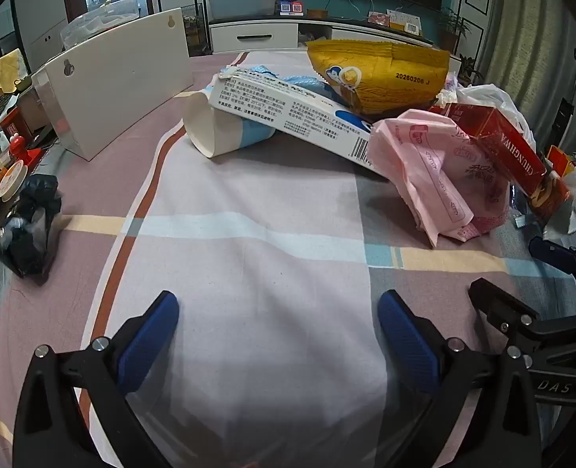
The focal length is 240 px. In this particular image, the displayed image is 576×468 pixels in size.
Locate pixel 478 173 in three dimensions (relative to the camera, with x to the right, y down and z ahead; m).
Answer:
(0.117, -0.036, 0.111)

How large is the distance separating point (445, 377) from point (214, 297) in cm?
10.6

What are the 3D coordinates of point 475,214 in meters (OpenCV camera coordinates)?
(0.130, -0.012, 0.130)

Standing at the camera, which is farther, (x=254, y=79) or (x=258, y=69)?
(x=258, y=69)

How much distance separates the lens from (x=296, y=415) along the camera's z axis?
0.084 m

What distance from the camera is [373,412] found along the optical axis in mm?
83

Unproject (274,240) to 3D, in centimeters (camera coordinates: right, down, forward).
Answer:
(-0.7, 0.4, 13.4)

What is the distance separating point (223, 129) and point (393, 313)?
5.83 inches

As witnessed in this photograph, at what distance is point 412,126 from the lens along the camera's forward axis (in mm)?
101

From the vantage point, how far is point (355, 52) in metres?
0.133

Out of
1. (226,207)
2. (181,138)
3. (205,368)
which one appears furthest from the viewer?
(181,138)

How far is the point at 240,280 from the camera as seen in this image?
11.9 centimetres

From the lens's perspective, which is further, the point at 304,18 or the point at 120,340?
the point at 304,18

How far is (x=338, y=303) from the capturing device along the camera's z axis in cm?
11.5

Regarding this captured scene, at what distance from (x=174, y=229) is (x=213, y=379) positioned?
0.090m

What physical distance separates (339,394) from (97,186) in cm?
22.9

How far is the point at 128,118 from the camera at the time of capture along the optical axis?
205 mm

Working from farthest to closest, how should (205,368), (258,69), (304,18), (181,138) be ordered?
(304,18), (258,69), (181,138), (205,368)

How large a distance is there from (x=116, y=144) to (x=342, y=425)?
292mm

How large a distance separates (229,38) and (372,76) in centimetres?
172.9

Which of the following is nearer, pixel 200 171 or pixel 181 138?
pixel 200 171

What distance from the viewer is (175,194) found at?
152 mm

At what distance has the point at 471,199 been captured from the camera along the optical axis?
125 millimetres
